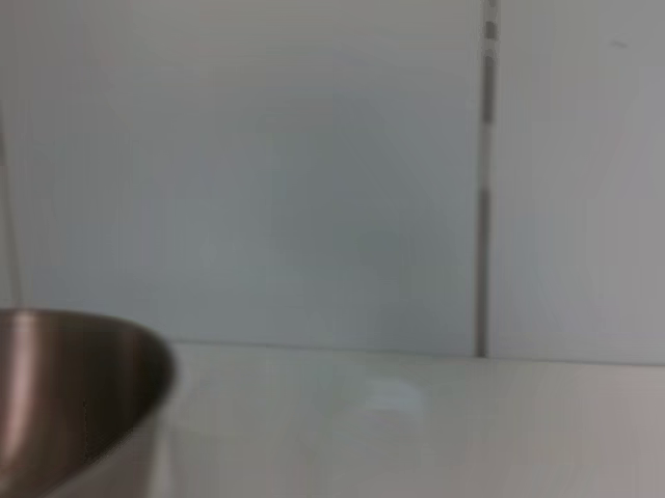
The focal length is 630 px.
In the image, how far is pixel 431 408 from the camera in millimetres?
384

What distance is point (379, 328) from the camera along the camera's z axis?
0.470 metres

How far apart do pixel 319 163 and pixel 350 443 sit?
0.657ft

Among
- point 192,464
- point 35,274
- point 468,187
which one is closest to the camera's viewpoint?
point 192,464

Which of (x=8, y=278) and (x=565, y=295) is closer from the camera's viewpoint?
(x=565, y=295)

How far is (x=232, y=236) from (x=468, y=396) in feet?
0.694

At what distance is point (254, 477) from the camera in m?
0.314

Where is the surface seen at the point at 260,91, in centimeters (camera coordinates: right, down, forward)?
(-5.7, -11.4, 45.0)

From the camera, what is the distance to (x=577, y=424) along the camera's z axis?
357mm

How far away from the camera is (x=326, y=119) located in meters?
0.442

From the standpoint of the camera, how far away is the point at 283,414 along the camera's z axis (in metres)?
0.384

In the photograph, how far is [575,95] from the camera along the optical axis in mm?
396

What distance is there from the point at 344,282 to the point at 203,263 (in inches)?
4.54

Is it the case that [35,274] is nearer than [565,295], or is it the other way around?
[565,295]

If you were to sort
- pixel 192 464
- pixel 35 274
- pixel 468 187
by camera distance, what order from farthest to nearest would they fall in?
pixel 35 274 → pixel 468 187 → pixel 192 464

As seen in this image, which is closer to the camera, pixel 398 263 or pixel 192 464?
pixel 192 464

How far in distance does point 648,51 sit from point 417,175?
0.157m

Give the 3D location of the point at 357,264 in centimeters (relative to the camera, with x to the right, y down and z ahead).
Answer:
(1.4, 1.0, 46.2)

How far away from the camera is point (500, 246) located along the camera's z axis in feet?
1.416

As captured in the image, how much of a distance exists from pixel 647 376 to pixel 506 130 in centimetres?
18.7

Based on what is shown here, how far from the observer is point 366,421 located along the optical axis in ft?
1.214

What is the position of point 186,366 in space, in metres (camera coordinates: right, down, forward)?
(-0.115, 0.088, 0.474)
